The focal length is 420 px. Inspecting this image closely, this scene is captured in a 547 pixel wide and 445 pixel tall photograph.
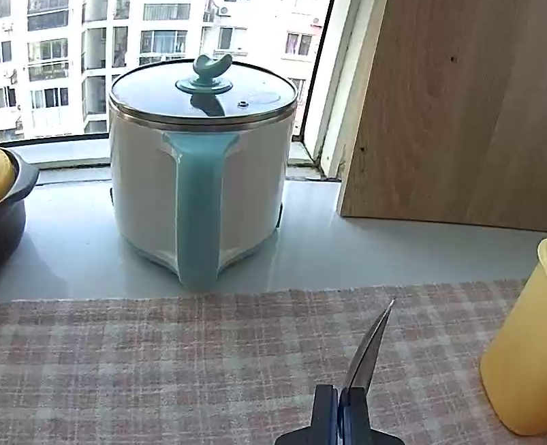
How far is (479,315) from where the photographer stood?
0.380 meters

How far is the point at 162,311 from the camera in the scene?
33.9 cm

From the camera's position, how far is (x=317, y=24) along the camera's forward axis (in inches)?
19.18

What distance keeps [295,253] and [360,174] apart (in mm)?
121

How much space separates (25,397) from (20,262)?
0.520 feet

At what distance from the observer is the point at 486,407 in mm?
292

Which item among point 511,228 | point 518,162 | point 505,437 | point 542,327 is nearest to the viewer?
point 542,327

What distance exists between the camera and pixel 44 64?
45.5 centimetres

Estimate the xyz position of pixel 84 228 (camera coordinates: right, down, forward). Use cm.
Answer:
(-20.2, 0.0, 41.8)

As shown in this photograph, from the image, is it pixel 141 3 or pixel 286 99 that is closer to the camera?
pixel 286 99

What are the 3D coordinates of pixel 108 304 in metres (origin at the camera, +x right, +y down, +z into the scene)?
(-0.143, 0.065, 0.336)

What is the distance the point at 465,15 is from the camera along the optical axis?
38.2 cm

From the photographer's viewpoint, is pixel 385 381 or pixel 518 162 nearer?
pixel 385 381

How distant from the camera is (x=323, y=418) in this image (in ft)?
0.307

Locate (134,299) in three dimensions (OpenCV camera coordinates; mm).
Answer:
(-122, 63, 347)

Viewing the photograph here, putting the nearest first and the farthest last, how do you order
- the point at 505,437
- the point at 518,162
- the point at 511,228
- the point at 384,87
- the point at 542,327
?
the point at 542,327 → the point at 505,437 → the point at 384,87 → the point at 518,162 → the point at 511,228

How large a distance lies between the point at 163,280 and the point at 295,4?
0.356 metres

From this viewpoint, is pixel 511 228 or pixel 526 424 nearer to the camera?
pixel 526 424

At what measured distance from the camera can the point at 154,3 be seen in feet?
1.455

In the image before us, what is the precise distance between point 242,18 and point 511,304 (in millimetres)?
458

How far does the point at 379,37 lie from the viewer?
39.0cm

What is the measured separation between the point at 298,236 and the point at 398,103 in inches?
7.09

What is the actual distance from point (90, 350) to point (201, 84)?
235 millimetres
